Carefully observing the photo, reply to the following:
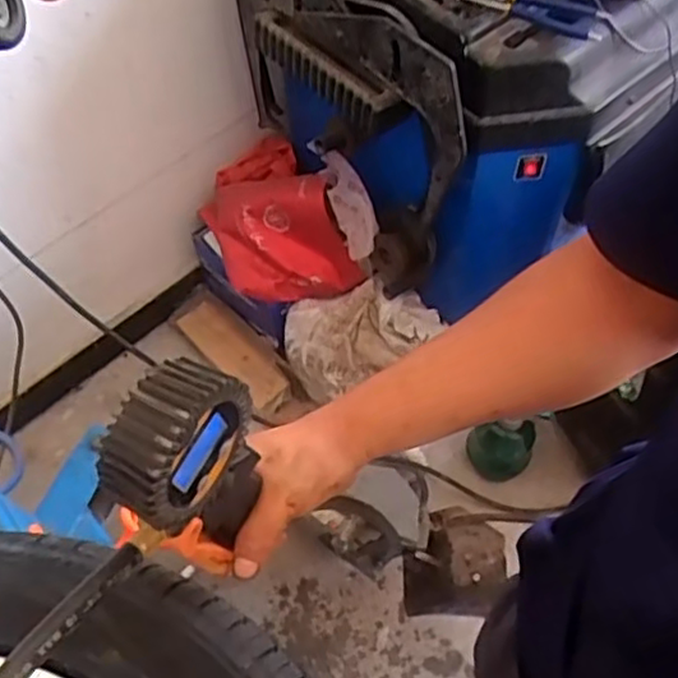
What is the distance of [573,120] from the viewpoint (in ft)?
3.554

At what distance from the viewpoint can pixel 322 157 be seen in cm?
133.7

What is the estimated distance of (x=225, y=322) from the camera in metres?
1.693

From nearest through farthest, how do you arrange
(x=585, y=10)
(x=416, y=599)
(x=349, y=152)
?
(x=585, y=10) < (x=416, y=599) < (x=349, y=152)

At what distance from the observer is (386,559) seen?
1359 mm

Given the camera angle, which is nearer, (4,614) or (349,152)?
(4,614)

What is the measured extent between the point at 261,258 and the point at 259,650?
1012mm

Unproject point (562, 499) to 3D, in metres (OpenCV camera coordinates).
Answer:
(0.446, 0.321, 1.486)

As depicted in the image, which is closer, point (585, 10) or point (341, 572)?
point (585, 10)

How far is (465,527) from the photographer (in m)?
1.158

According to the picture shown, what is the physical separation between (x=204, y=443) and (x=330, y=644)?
1136 mm

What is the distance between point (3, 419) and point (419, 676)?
3.135 feet

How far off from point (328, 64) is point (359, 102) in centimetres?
7.4

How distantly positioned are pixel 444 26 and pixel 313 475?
762 mm

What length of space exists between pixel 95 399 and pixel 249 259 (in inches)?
19.22

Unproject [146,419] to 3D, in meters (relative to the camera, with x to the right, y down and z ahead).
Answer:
(-0.082, 0.034, 0.319)

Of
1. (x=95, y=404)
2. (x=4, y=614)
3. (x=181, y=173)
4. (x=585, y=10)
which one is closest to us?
(x=4, y=614)

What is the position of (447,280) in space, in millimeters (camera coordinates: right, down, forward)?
(210, -113, 1443)

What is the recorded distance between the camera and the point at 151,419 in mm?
319

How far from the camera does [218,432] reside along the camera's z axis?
1.162ft

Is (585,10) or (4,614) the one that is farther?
(585,10)

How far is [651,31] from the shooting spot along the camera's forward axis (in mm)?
1099

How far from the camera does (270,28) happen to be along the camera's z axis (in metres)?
1.177
